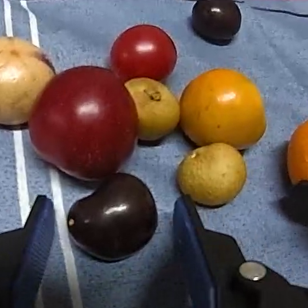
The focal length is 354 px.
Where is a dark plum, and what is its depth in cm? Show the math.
Position in the image: (112, 217)
Endpoints: (78, 247), (151, 194)
Span in pixels = √((151 - 78)² + (247 - 194)²) = 90 px
Real span ≈ 3.0 cm
Distance = focal length × real span / span in pixels = 354 × 3.0 / 90 = 11.8 cm
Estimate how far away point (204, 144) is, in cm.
14.5
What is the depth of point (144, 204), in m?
0.115
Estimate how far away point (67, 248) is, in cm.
12.0
